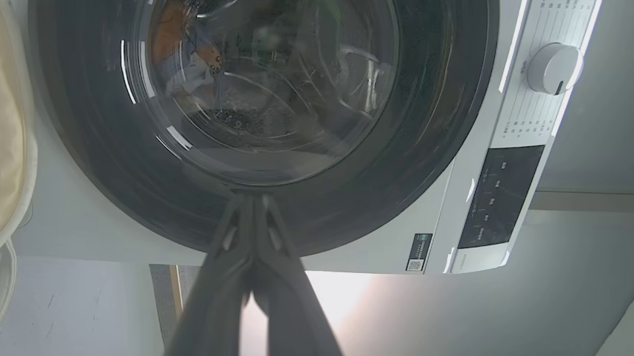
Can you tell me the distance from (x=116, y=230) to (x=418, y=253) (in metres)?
0.448

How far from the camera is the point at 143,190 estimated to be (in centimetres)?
43.8

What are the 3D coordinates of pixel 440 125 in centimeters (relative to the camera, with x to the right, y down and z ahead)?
(13.8, -6.0, 43.5)

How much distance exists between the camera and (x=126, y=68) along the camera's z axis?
389 millimetres

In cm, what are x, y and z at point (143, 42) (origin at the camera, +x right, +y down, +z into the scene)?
(-19.8, -15.6, 38.4)

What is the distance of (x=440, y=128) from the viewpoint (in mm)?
436

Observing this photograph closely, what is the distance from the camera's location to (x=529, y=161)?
51.1 cm

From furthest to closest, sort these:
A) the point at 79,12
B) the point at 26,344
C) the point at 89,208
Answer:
the point at 26,344, the point at 89,208, the point at 79,12

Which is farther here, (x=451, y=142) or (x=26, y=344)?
(x=26, y=344)

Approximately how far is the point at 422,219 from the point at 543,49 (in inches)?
9.71

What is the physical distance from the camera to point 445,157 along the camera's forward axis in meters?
0.442

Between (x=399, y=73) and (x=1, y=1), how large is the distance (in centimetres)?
45.4

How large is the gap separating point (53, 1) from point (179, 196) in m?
0.257

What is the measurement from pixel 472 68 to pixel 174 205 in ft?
1.256

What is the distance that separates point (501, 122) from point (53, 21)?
0.520 metres

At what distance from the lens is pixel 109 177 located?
423mm

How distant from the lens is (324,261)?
0.503 meters

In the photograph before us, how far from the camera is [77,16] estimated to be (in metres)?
0.333

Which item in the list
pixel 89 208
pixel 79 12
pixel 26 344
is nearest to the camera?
pixel 79 12

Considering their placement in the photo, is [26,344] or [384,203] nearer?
[384,203]

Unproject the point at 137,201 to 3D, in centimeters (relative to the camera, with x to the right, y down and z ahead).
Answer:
(-23.1, 3.1, 44.0)

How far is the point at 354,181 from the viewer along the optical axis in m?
0.461
